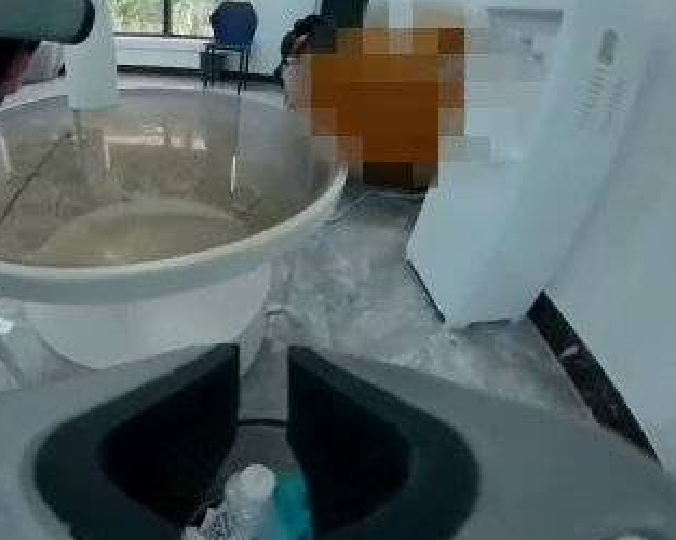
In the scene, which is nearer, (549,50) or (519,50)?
(549,50)

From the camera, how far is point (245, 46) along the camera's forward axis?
2379 mm

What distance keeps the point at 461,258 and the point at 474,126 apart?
0.321 meters

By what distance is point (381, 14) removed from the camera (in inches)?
78.51

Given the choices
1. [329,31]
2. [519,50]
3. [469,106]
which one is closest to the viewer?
[519,50]

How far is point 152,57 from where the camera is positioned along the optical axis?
2.749 m

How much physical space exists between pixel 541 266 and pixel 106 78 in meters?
1.049

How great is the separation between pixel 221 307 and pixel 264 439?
240 millimetres

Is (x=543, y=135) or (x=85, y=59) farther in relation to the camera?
(x=543, y=135)

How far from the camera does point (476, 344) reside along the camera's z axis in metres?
0.870

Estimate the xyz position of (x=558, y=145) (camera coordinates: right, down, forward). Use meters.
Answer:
(0.456, -0.221, 0.591)

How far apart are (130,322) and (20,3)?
1.779 feet

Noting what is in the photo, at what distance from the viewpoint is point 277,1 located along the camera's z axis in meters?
2.617

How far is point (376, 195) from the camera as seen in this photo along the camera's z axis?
1.397 m

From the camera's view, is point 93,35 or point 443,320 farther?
point 443,320

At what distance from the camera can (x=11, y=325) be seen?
49.8cm

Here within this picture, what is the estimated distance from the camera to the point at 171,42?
2.698 m

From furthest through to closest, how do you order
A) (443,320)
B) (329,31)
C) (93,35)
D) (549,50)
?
(329,31) → (443,320) → (549,50) → (93,35)

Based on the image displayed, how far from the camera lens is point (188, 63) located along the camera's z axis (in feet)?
9.504

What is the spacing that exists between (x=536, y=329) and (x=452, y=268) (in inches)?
14.07

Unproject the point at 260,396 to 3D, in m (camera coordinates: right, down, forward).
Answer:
(-0.141, 0.248, 0.626)

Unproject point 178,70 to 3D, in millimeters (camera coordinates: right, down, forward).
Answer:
(-1755, -2202, 2885)

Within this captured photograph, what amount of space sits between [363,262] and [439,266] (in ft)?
0.755
